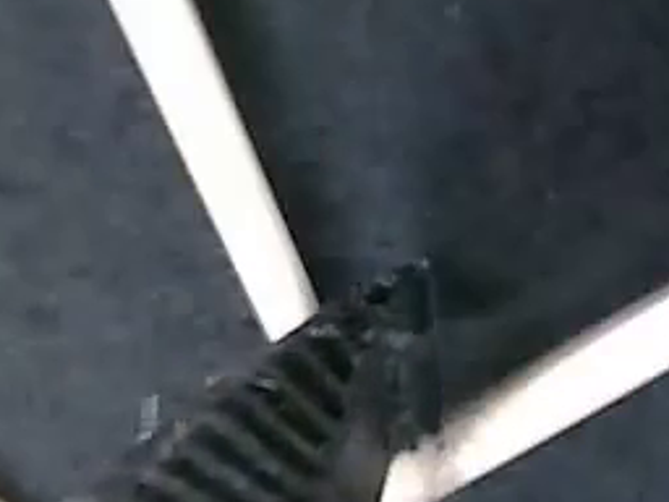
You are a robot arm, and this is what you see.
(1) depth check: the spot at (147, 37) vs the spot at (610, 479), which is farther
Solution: The spot at (610, 479).
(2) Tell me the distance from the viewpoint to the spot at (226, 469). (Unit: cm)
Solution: ~10.5 cm.
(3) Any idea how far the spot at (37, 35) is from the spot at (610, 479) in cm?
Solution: ~8.2 cm.
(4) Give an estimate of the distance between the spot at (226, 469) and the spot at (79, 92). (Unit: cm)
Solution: ~4.0 cm.
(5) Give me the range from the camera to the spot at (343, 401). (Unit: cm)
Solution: ~11.1 cm.
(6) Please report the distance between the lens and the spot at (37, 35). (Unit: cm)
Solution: ~11.6 cm.
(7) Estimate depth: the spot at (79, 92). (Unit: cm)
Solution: ~12.0 cm.
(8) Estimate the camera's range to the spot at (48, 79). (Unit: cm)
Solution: ~11.9 cm.
